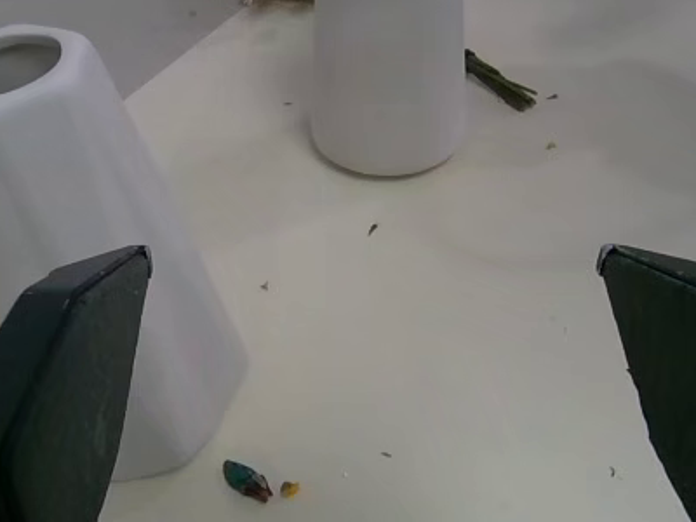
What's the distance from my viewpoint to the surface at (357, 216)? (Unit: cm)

The z-distance from the camera to the surface at (357, 216) is 33.3 centimetres.

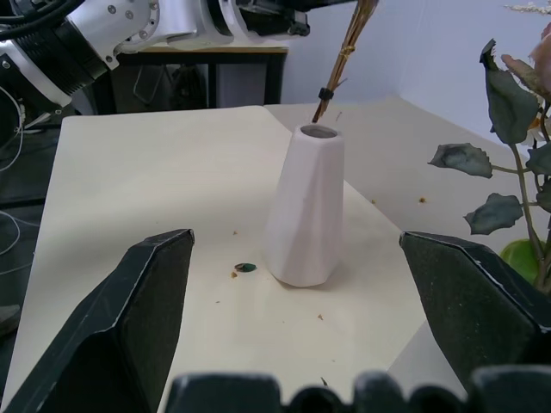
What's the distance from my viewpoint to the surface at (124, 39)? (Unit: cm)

The z-distance from the camera to the surface at (124, 39) is 25.5 centimetres.

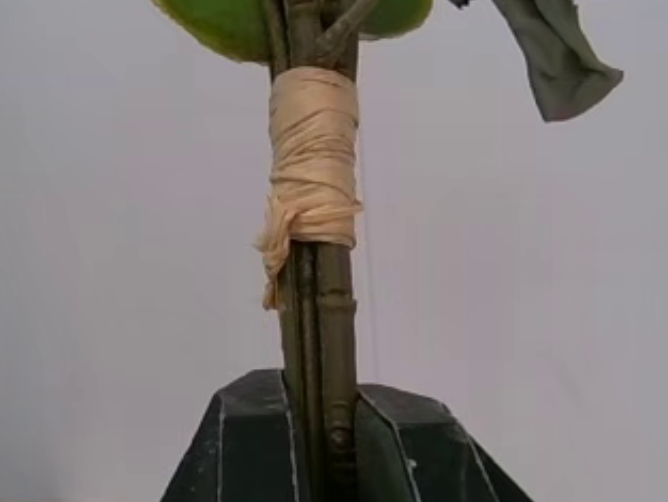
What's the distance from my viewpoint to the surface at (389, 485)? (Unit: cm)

The z-distance from the camera to the surface at (389, 485) is 7.3 centimetres.

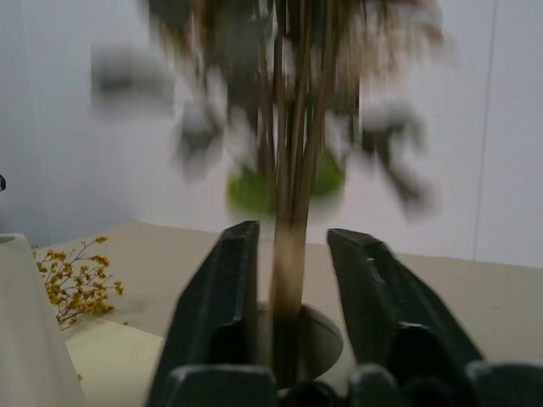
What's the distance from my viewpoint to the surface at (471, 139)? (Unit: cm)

The z-distance from the camera to the surface at (471, 139) is 52.6 centimetres.

